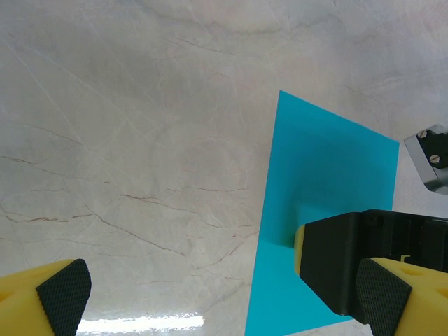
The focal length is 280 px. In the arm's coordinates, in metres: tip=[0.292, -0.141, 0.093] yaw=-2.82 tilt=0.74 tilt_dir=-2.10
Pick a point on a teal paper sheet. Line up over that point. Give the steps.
Teal paper sheet: pixel (333, 167)
Going straight down, the gripper lands at: (145, 231)
Error right in the image ≈ 0.171 m
Error up in the image ≈ 0.036 m
Image right, in the arm's axes = (cos(yaw), sin(yaw)) = (cos(-2.82), sin(-2.82)) = (-0.949, -0.316)
Image up, in the arm's axes = (-sin(yaw), cos(yaw)) = (0.316, -0.949)
Move = error right · image right + error up · image up = 0.171 · (-0.949, -0.316) + 0.036 · (0.316, -0.949) = (-0.151, -0.088) m
Target = tip + move = (0.292, -0.141) + (-0.151, -0.088) = (0.141, -0.229) m
Distance to move = √((-0.151)² + (-0.088)²) = 0.175 m
Already lined up (within 0.02 m)? 0.175 ≥ 0.02, so no
